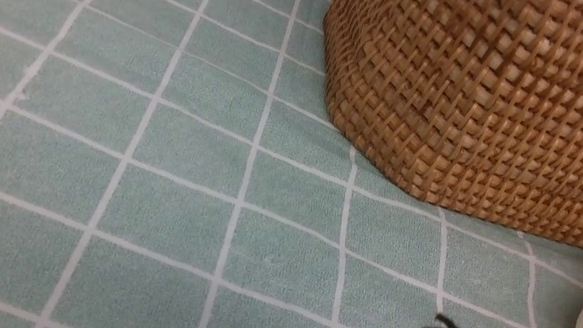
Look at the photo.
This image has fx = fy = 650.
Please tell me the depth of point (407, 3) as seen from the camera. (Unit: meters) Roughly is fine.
Roughly 0.30 m
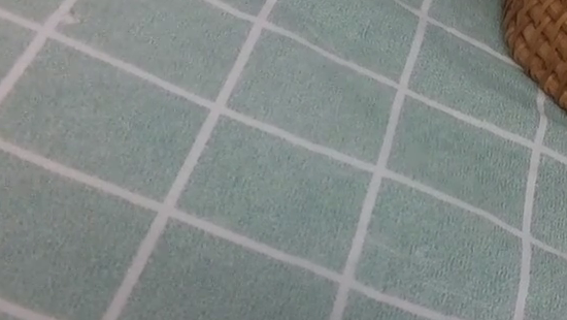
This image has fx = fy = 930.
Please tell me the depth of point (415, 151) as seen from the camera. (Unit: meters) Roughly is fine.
Roughly 0.28 m
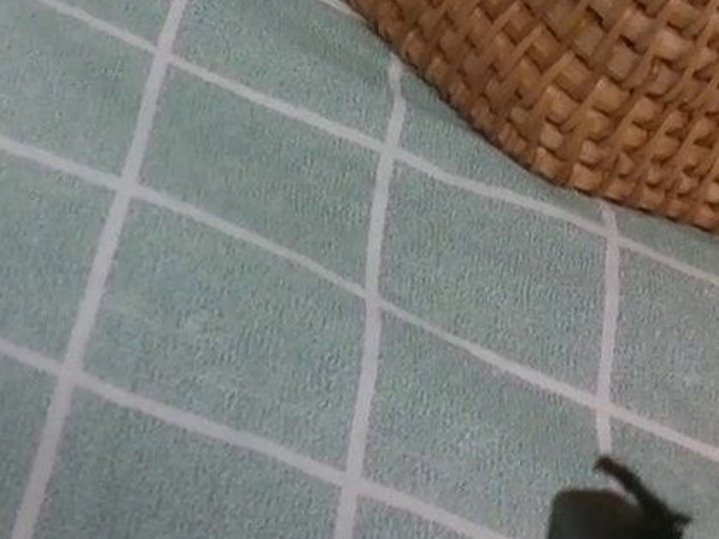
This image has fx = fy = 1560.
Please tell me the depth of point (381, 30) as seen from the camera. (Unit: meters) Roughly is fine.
Roughly 0.33 m
